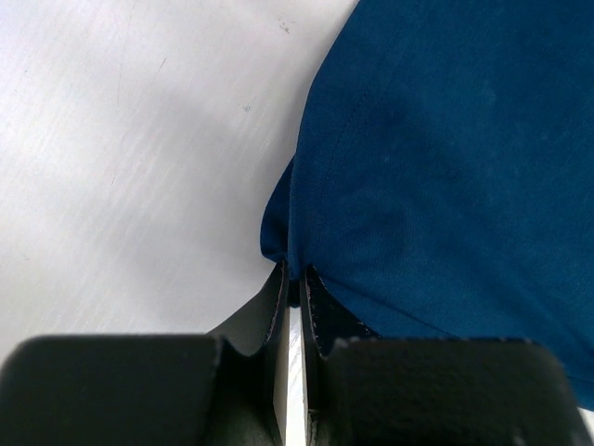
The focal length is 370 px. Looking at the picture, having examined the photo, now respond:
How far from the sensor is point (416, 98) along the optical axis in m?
0.143

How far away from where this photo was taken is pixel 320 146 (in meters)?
0.145

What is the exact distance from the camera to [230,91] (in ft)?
0.453

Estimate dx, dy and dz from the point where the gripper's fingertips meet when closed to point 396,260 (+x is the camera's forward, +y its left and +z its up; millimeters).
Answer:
(3, -43, 4)

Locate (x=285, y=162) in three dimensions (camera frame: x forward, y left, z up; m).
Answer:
(0.145, 0.005, 0.026)

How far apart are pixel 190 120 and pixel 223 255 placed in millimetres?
54

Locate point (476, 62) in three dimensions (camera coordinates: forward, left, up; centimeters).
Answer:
(14.2, -7.0, 6.6)

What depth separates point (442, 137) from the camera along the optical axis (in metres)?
0.145

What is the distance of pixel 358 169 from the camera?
148 mm

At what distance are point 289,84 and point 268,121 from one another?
0.016 m

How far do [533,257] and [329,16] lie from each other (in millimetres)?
133

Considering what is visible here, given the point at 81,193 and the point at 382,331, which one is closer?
the point at 81,193

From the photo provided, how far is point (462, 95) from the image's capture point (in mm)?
144

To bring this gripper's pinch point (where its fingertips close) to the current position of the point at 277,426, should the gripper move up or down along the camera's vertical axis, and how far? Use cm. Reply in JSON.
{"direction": "down", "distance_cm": 2.3}

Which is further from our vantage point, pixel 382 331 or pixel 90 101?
pixel 382 331

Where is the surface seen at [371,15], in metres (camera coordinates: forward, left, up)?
(0.137, -0.028, 0.081)

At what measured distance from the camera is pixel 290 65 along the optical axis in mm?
139

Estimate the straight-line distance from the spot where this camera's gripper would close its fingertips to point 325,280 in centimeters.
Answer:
1.4

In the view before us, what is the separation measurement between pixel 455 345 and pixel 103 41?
0.497ft

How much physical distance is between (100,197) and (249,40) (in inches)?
3.24

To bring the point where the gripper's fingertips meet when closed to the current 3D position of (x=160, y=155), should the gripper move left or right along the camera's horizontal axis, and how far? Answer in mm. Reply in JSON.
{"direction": "left", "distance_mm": 52}

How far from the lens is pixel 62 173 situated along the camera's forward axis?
0.137 m

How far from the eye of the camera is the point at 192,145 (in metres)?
0.140
